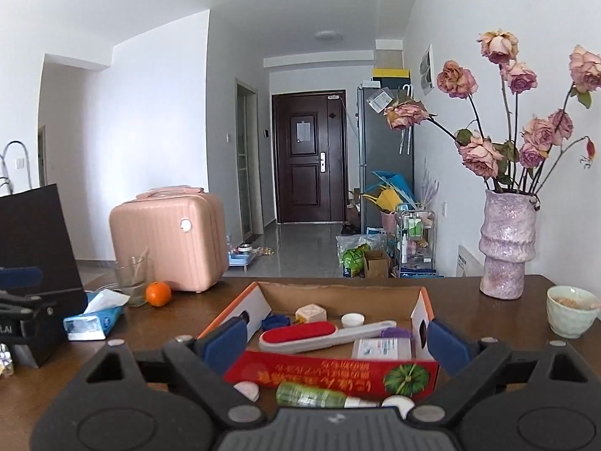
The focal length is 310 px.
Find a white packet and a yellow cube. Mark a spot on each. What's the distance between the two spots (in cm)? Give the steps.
White packet: pixel (382, 349), depth ~ 40.7 cm
Yellow cube: pixel (311, 313), depth ~ 53.5 cm
Difference in the image plane ~ 11.0 cm
Depth difference = 53.5 - 40.7 = 12.8 cm
Straight-line distance = sqrt(difference in the image plane**2 + depth difference**2) = sqrt(11.0**2 + 12.8**2) = 16.9 cm
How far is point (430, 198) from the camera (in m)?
2.302
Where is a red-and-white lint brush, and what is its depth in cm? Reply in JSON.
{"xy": [308, 334], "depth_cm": 47.8}
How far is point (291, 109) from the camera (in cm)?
442.9
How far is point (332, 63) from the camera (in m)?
4.025
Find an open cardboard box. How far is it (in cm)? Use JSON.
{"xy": [270, 371], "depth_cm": 37.6}
